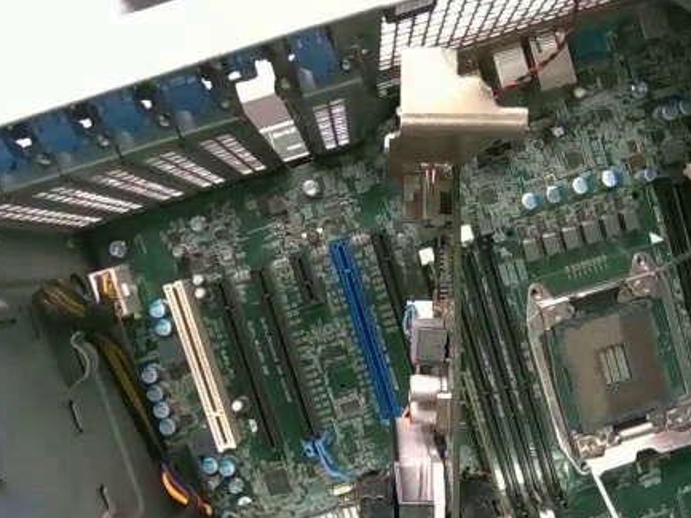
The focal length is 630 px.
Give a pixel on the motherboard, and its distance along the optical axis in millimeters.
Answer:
[278, 225], 313 millimeters

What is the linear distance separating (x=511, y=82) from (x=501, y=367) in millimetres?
134

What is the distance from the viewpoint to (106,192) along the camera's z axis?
25.1cm

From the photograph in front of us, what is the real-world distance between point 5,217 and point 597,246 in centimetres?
25.9

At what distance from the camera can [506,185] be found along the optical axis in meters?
0.31

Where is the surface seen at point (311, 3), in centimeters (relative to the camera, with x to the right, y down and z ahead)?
(-0.8, -6.4, 16.5)

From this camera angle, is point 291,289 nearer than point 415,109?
No

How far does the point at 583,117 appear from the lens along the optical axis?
0.31 metres

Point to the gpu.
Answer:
(420, 450)

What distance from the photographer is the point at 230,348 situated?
0.31 m

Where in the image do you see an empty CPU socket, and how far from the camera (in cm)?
(613, 370), 30.6 cm

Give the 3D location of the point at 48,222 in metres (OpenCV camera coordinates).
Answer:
(-0.122, -0.015, 0.269)

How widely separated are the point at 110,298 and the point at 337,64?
0.15 meters

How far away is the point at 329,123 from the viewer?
250 millimetres

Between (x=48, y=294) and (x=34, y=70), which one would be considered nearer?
(x=34, y=70)

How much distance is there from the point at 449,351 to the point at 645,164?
0.715 feet

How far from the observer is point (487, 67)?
0.954 ft

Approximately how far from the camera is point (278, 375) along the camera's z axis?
311 millimetres

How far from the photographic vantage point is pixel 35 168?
0.682 ft
